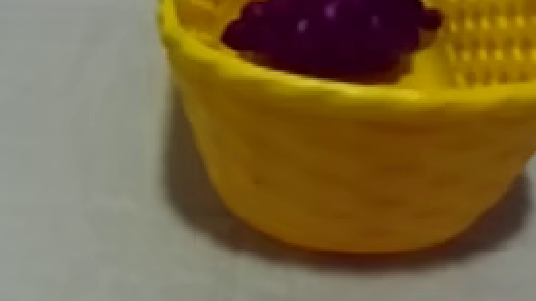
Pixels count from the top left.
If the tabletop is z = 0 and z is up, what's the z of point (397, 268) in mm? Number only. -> 0
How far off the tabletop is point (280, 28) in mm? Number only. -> 34
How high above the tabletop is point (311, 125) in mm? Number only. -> 85
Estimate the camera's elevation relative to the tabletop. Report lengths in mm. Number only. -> 259
